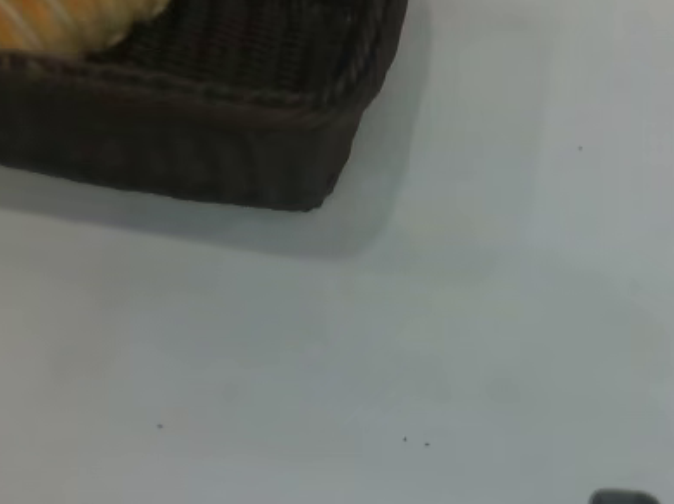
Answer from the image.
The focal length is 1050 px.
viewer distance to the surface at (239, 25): 595 millimeters
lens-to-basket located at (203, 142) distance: 468 millimeters
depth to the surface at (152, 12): 581 millimeters
